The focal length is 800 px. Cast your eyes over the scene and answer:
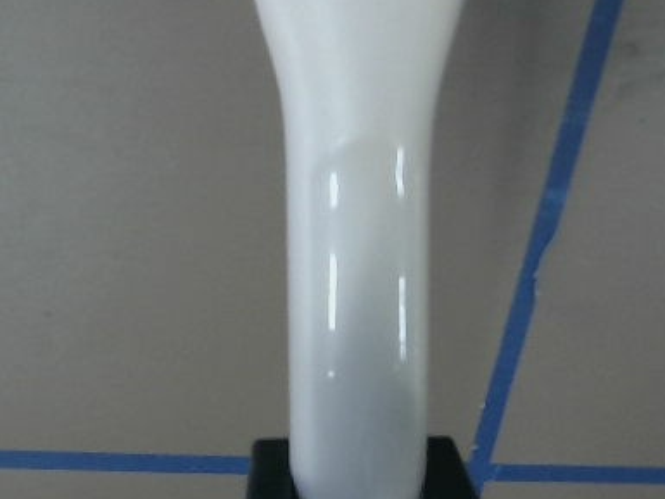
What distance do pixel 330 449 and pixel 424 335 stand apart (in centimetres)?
2.4

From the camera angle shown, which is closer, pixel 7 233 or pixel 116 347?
pixel 7 233

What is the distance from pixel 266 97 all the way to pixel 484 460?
0.645ft

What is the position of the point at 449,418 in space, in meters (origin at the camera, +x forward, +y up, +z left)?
(0.355, -0.073, -0.051)

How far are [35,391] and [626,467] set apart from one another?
0.27 m

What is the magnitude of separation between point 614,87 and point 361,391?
0.20 metres

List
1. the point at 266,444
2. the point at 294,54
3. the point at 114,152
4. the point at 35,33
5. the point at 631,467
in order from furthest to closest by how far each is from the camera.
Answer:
1. the point at 631,467
2. the point at 114,152
3. the point at 35,33
4. the point at 266,444
5. the point at 294,54

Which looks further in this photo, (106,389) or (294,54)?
(106,389)

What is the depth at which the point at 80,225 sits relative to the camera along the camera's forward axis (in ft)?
0.95

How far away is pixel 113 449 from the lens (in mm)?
341

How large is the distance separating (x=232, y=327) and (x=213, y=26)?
12.0 cm

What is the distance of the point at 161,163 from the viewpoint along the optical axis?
0.925 feet

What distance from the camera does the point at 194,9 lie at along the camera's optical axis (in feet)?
0.84

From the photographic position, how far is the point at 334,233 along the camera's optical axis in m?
0.13

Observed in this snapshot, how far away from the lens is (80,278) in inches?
11.82

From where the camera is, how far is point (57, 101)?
26.6 centimetres

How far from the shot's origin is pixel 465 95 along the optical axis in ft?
0.93

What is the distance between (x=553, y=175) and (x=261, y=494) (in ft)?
0.67

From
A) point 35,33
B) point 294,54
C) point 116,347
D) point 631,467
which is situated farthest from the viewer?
point 631,467

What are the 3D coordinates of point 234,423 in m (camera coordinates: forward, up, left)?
(0.342, -0.074, 0.042)

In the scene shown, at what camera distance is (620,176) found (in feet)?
1.01

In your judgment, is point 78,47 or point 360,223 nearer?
point 360,223

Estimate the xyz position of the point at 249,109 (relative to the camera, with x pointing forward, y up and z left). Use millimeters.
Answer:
(276, 49, 29)
